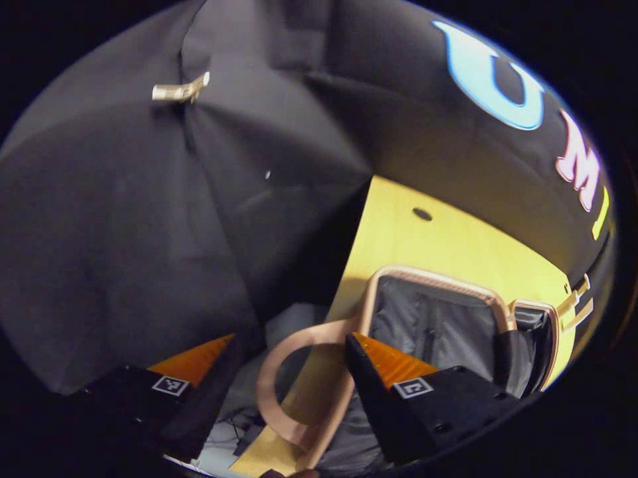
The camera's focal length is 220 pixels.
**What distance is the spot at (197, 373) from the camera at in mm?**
69mm

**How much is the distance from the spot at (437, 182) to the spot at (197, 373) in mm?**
576mm

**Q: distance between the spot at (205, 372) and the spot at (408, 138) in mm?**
542mm

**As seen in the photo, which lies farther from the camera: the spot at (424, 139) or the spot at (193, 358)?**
The spot at (424, 139)

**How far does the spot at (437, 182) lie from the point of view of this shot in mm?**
458mm

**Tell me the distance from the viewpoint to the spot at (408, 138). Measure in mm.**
408mm

